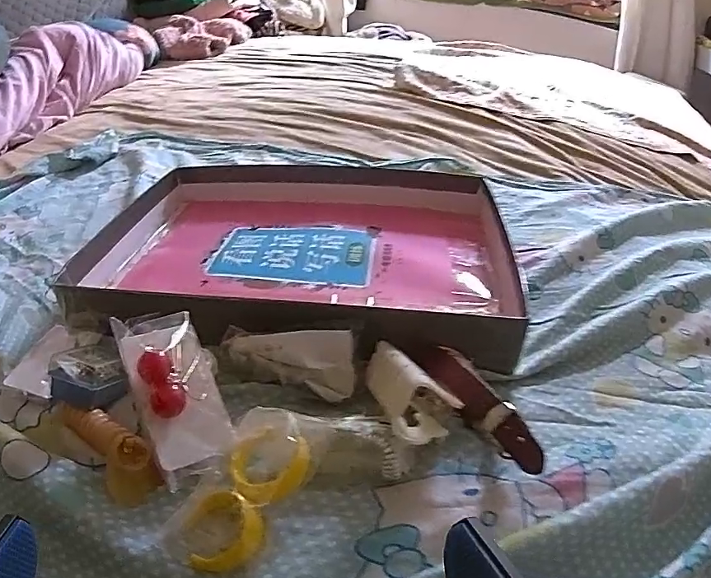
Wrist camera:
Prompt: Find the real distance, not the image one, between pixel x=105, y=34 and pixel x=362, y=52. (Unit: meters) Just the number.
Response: 0.702

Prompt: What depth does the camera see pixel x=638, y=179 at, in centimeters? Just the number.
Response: 60.4

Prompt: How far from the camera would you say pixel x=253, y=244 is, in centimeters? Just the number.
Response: 40.6

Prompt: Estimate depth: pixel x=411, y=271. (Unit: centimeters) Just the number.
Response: 37.3

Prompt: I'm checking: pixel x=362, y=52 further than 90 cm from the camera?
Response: Yes.

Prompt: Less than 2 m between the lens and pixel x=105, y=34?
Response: Yes.

